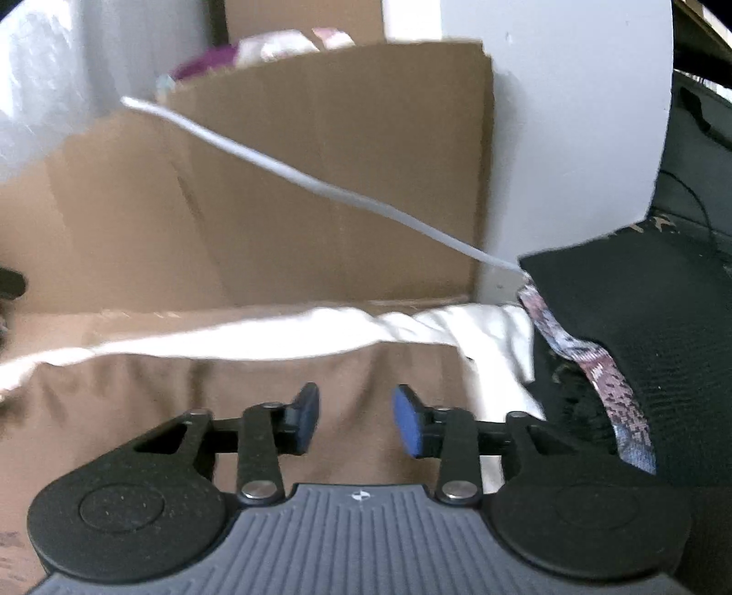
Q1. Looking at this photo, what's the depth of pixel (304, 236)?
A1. It's roughly 27.7 cm from the lens.

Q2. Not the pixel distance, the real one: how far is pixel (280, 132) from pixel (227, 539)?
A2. Just about 23.7 cm.

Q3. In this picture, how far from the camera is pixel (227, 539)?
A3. Pixel (227, 539) sits about 4.1 cm away.

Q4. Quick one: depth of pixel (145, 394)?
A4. I'd say 21.8 cm.

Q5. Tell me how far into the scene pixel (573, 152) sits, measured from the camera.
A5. 22.3 cm, roughly.

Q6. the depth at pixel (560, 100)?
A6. The camera is 19.7 cm from pixel (560, 100).

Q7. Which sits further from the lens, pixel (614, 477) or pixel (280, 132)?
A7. Pixel (280, 132) is farther.

